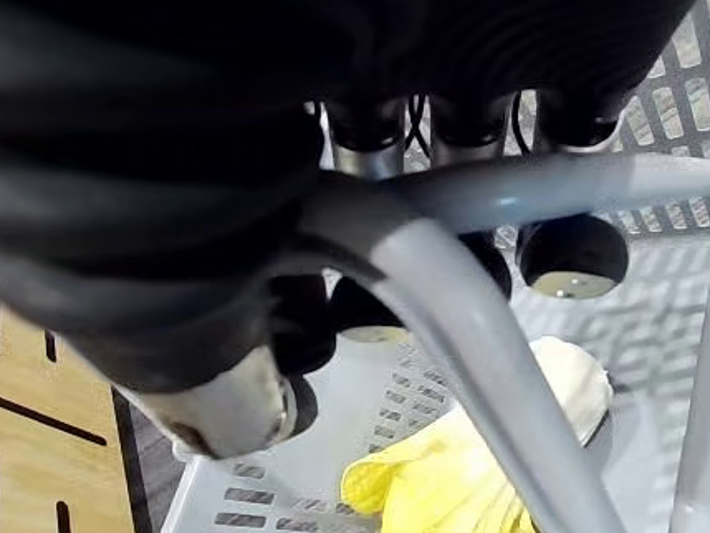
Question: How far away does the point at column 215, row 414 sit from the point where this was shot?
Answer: Looks like 80mm.

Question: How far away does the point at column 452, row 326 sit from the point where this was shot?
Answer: Looks like 69mm.

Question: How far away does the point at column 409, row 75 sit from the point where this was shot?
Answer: Looks like 72mm.

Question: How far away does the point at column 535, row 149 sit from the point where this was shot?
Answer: Looks like 104mm.

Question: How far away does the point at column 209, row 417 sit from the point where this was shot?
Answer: Looks like 80mm.

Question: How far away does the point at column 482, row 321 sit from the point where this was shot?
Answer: Looks like 69mm.

